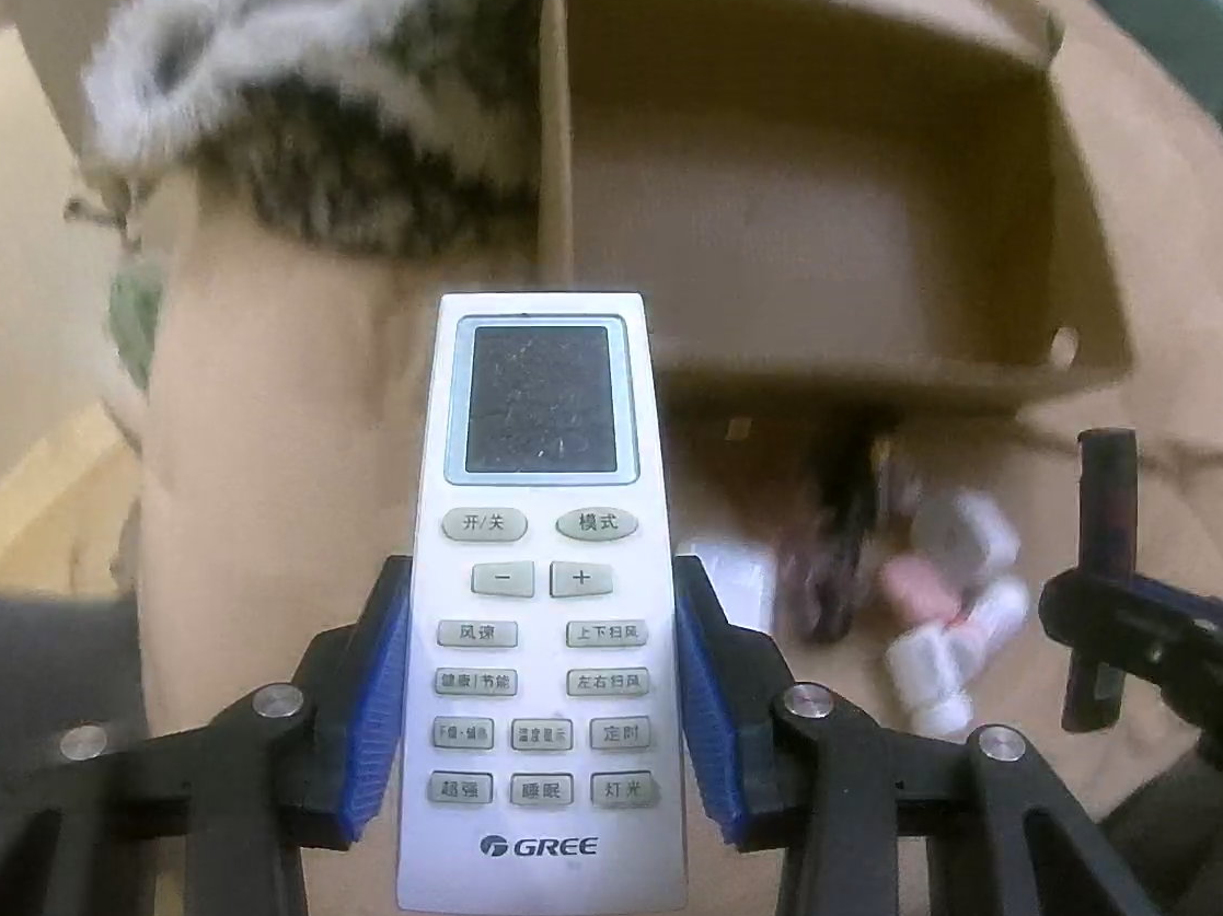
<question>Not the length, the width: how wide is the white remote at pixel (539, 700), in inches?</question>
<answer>The real-world width of the white remote at pixel (539, 700) is close to 1.6 inches.</answer>
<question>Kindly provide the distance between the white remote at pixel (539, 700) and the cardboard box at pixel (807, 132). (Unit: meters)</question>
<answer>Going straight from the white remote at pixel (539, 700) to the cardboard box at pixel (807, 132) covers 0.362 meters.</answer>
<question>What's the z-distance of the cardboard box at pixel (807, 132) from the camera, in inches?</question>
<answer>Looking through the camera, the cardboard box at pixel (807, 132) is about 13.9 inches away.</answer>
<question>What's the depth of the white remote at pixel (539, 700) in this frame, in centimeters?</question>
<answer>The estimated depth of the white remote at pixel (539, 700) from the camera is 9.4 centimeters.</answer>
